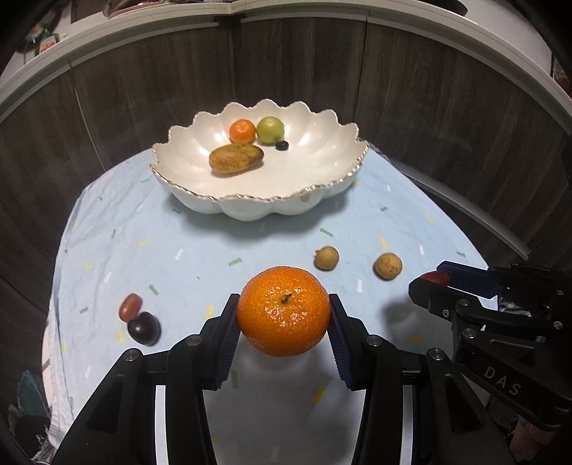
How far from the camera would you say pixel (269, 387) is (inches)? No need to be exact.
Approx. 6 in
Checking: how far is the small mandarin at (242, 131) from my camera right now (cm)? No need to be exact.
Approx. 33 cm
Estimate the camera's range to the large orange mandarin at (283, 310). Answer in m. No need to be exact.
Approx. 0.09 m
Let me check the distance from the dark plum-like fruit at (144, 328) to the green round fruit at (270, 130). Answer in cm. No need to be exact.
Approx. 32 cm
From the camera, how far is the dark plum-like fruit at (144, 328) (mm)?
Approx. 147 mm
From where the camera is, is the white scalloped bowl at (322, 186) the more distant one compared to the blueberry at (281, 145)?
No
